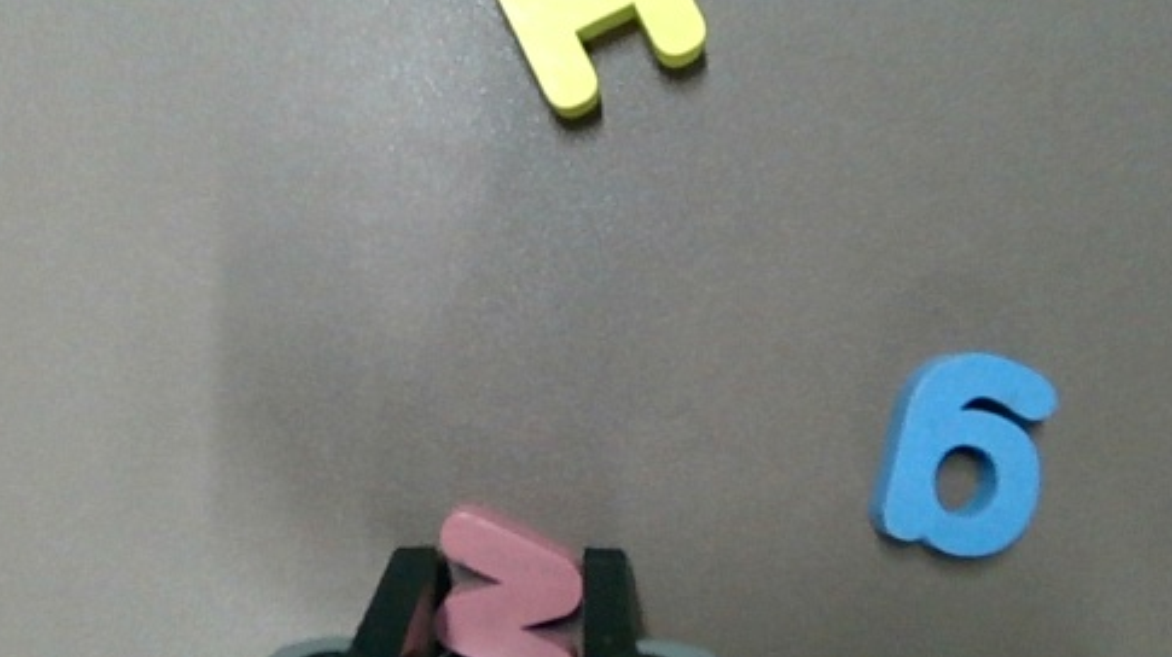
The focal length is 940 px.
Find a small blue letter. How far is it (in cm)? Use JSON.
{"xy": [975, 402], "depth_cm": 15.6}
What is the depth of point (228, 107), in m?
0.169
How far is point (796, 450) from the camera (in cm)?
16.0
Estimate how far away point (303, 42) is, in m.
0.170
